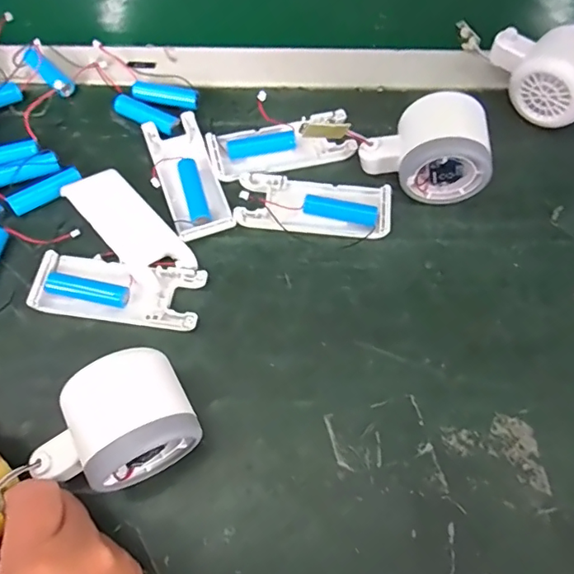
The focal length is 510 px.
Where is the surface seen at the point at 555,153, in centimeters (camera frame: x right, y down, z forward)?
(20.3, -10.1, 38.5)

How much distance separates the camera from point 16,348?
318 millimetres

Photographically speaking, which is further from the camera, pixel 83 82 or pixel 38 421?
pixel 83 82

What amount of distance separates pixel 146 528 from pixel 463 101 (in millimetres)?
323

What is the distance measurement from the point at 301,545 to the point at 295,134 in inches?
10.61

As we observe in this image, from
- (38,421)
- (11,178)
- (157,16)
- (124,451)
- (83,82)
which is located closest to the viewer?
(124,451)

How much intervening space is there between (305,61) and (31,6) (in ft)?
1.247

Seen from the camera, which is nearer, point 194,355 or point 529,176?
point 194,355

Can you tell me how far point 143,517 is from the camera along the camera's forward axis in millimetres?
279

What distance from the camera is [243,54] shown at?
1.361 feet

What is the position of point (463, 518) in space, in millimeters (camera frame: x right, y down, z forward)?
(96, 126, 279)

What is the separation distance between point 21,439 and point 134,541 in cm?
8.8

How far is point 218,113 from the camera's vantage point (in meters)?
0.392

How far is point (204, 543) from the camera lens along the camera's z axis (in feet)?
0.901

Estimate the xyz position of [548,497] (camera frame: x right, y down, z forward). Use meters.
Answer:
(0.145, 0.117, 0.283)

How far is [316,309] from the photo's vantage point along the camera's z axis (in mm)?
330

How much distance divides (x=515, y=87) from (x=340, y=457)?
11.70 inches

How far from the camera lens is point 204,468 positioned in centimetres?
29.2

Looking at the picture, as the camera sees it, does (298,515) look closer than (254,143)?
Yes

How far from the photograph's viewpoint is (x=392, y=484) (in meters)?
0.286

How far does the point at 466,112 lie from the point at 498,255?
0.098 metres

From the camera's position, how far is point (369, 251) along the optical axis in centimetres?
34.8

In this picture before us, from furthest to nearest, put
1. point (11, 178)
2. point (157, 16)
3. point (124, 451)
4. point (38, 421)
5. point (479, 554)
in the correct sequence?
point (157, 16) > point (11, 178) > point (38, 421) > point (479, 554) > point (124, 451)
